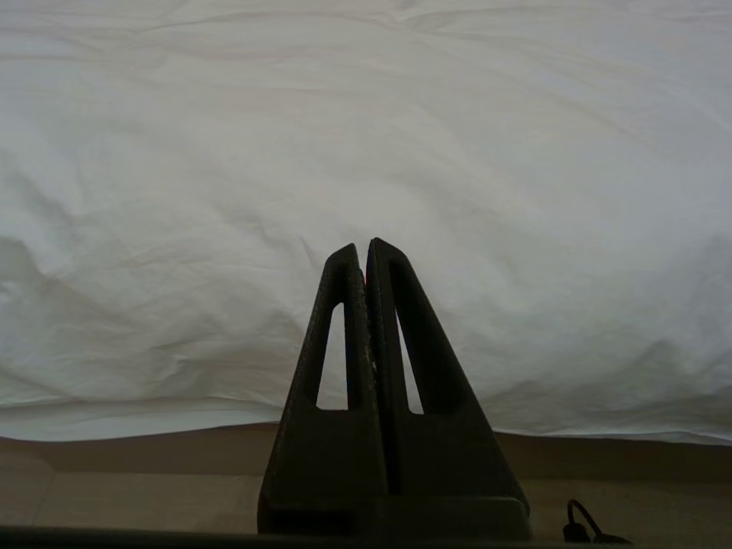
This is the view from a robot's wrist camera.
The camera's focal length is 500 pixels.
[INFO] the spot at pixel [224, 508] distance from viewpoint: 73.5 cm
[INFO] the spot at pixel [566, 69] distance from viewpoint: 48.8 cm
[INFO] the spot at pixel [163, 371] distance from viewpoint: 38.9 cm
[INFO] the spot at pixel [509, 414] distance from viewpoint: 41.4 cm
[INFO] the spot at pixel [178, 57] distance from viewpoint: 44.4 cm
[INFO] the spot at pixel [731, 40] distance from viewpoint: 54.6 cm
